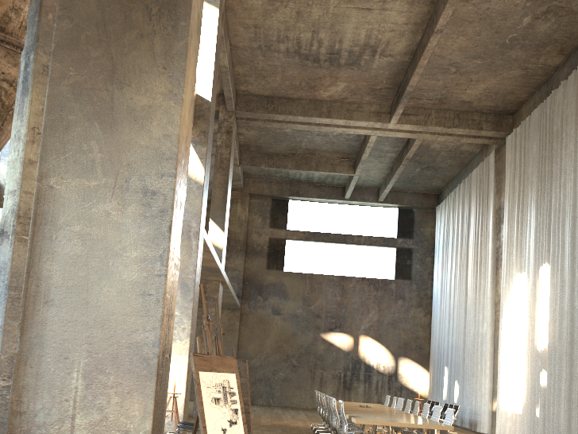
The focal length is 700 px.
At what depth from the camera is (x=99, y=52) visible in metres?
5.77

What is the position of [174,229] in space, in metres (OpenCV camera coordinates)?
(-0.92, 0.10, 5.61)

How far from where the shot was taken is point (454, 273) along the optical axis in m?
25.1

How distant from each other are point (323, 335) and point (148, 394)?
2390 cm

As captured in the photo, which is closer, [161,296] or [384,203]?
[161,296]

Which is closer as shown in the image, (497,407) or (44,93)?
(44,93)

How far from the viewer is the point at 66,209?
548 centimetres

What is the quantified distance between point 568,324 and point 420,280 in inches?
568

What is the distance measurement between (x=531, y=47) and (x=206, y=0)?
797cm

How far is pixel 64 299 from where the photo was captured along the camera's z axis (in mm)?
5333

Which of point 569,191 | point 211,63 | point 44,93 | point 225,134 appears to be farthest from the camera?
point 225,134

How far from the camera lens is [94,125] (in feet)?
18.5

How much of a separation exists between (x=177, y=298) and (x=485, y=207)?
12928 mm

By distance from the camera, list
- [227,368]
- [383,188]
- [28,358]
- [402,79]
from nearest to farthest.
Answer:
[28,358]
[227,368]
[402,79]
[383,188]

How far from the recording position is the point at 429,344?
94.2 feet

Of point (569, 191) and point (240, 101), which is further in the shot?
point (240, 101)

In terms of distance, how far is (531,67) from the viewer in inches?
700

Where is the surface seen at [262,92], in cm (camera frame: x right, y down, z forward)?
(-77, -355, 2057)

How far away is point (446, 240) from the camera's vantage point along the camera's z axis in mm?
26797

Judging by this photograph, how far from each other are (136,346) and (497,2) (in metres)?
12.5

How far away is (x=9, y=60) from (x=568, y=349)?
39.9 feet

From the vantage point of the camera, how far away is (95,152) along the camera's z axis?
18.3 ft

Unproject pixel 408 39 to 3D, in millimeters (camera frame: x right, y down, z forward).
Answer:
(2801, -4130, 16855)
